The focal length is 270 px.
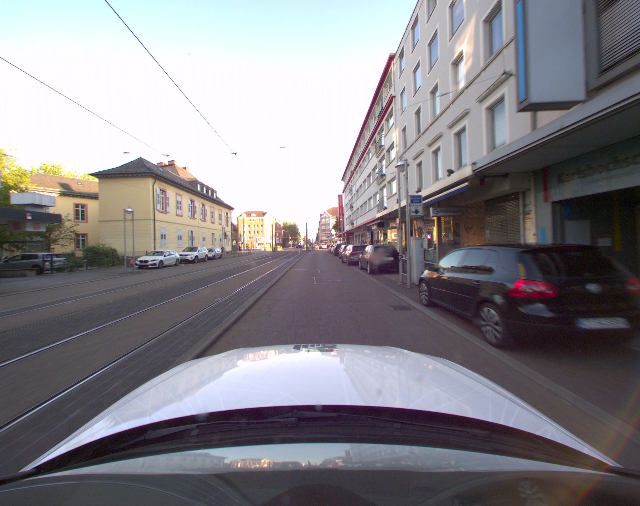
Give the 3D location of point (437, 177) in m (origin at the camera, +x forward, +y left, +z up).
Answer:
(14.80, -6.41, 4.09)

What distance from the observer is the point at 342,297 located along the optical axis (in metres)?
7.88

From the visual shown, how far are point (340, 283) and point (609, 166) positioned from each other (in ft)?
25.6

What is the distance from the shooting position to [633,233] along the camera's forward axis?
25.1 ft

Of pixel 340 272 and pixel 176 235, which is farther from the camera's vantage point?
pixel 176 235

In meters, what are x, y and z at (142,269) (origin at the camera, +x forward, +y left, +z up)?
(20.77, 14.11, -1.25)

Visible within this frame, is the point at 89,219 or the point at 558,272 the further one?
the point at 89,219

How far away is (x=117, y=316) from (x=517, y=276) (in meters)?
7.30

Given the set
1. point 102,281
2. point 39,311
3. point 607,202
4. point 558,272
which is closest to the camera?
point 558,272

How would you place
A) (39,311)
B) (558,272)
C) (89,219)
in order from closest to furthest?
(558,272)
(39,311)
(89,219)

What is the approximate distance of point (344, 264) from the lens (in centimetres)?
2064

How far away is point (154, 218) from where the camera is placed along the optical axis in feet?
87.6

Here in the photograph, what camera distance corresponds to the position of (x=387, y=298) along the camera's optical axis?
7746 mm

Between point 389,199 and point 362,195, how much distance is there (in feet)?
44.0

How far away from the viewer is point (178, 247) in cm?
3130

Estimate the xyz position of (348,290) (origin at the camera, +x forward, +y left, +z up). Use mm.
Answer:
(9004, -917, -1215)

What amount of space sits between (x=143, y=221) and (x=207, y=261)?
7352 millimetres

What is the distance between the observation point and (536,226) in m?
8.08

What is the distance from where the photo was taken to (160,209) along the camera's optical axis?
91.9 ft

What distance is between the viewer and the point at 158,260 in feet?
68.0

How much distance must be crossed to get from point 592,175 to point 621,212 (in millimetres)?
2375

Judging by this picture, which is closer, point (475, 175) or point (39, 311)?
point (39, 311)

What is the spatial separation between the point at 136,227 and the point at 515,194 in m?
30.2
